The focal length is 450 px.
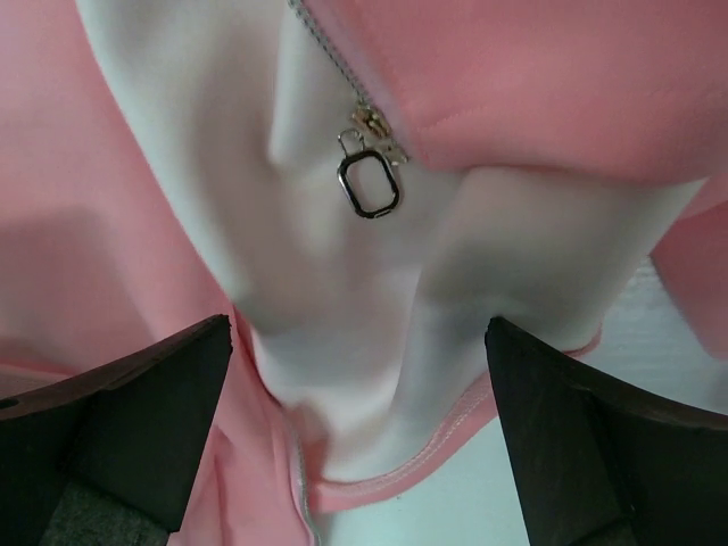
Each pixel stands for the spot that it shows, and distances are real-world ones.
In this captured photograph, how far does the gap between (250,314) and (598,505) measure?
11.5 cm

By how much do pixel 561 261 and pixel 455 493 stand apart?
0.448 feet

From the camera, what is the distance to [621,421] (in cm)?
6.9

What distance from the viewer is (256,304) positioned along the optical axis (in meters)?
0.152

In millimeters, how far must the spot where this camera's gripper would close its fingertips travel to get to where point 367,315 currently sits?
12

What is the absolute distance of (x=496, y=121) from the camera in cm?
11.1

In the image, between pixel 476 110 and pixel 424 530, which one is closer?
pixel 476 110

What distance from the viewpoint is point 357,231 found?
14.4 centimetres

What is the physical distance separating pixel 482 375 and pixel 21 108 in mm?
183

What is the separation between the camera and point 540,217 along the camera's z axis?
12.1cm

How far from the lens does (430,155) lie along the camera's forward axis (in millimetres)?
122

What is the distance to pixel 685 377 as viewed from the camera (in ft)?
0.514

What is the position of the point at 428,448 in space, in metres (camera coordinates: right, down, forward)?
(0.021, 0.071, 0.176)

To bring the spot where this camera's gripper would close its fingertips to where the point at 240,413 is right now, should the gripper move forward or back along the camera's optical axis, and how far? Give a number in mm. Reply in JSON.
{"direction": "forward", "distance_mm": 34}

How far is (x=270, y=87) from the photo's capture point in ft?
0.416

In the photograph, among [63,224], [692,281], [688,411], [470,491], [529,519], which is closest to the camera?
[688,411]

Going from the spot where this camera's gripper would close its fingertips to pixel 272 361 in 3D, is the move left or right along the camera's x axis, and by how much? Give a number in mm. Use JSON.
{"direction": "left", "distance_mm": 32}

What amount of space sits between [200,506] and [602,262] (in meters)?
0.212

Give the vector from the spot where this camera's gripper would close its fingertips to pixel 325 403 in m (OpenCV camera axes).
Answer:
(-0.014, 0.035, 0.032)

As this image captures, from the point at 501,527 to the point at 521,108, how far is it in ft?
0.639

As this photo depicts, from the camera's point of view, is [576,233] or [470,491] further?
[470,491]

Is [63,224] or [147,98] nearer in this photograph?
[147,98]

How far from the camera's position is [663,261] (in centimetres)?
13.8

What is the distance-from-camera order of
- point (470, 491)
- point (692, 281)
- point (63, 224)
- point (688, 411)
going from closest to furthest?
point (688, 411) < point (692, 281) < point (63, 224) < point (470, 491)

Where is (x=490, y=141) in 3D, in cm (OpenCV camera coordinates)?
(3.0, -3.3, 11.4)

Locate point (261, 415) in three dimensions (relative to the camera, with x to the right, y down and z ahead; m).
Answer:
(-0.047, 0.061, 0.187)
